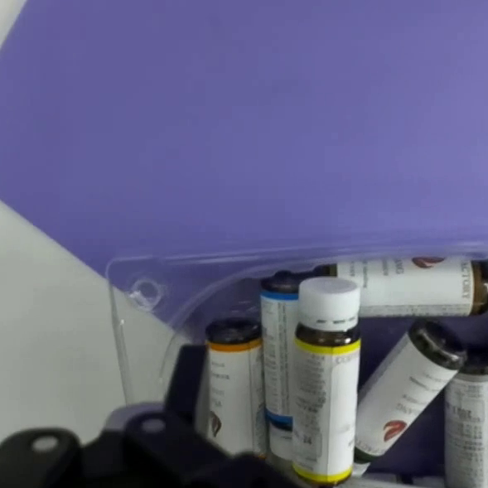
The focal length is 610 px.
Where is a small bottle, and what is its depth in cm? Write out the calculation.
Location: (326, 330)
Edge pixels: (319, 485), (330, 278)
Size in the image = sqrt((330 - 319)**2 + (485 - 278)**2) = 207 px
Physical size ~ 7.8 cm
Distance from the camera = focal length * physical size / size in the image = 610 * 7.8 / 207 = 23.0 cm
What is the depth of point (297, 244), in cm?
25.0
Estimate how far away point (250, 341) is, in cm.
24.0
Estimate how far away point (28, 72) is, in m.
0.24
